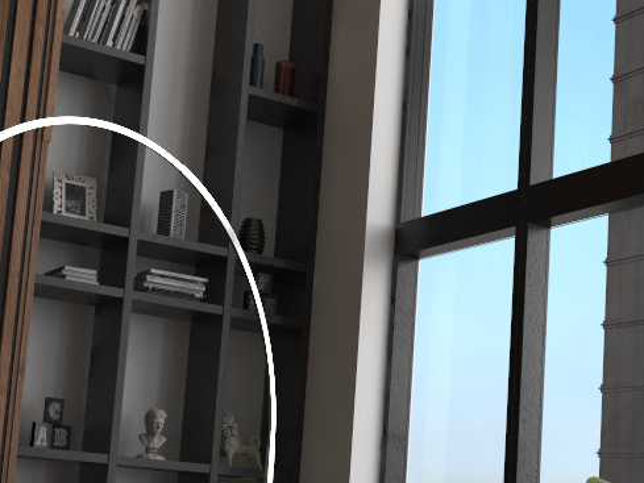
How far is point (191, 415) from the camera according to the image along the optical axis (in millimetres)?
5471

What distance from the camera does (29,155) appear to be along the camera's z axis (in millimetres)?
4810

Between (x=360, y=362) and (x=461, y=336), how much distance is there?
483 millimetres

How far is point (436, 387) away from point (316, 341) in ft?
2.27

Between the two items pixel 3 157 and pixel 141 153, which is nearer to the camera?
pixel 3 157

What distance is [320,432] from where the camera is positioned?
5.39m

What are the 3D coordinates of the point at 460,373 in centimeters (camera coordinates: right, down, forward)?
(60, 58, 505)

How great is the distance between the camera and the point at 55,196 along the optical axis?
206 inches

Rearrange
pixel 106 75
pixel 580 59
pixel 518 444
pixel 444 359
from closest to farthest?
pixel 518 444
pixel 580 59
pixel 444 359
pixel 106 75

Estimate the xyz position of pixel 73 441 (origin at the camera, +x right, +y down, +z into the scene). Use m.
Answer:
(-1.15, 0.93, 5.22)

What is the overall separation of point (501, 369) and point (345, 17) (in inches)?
80.8

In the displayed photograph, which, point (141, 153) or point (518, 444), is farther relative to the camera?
point (141, 153)

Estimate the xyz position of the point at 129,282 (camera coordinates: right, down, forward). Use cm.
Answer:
(-86, 18, 514)

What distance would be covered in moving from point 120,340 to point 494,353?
1629 mm

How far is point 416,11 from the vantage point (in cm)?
572

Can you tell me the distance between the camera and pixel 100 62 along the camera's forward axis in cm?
537

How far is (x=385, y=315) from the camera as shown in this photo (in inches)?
211

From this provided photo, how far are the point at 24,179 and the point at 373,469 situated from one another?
6.59 ft

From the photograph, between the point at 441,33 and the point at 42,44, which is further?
the point at 441,33

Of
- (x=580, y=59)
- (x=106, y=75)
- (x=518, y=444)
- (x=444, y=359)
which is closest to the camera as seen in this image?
(x=518, y=444)

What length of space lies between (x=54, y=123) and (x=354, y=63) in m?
2.53

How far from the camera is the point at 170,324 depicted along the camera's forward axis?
18.4 ft

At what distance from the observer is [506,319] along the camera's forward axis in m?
4.87
